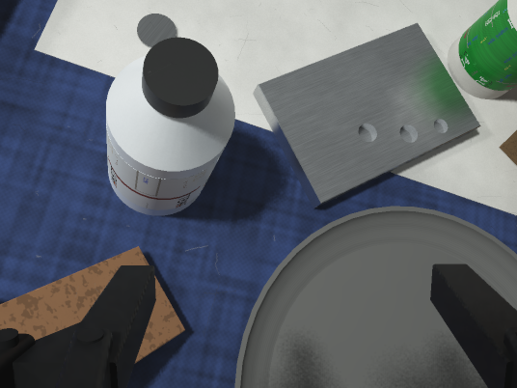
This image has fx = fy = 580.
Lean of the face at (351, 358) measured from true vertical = 90 degrees
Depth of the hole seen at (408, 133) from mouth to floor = 0.008m
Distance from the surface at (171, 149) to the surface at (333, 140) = 0.144m
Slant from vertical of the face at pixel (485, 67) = 0 degrees
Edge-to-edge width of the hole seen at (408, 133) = 0.012m
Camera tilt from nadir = 20 degrees
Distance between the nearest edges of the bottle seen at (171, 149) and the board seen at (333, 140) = 0.047m
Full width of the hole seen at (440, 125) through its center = 0.010m
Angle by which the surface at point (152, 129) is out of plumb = 33 degrees
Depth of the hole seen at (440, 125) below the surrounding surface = 0.005m
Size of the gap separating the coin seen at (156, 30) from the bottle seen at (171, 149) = 0.050m
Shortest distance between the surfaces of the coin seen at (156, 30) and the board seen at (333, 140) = 0.061m
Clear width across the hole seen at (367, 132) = 0.013m
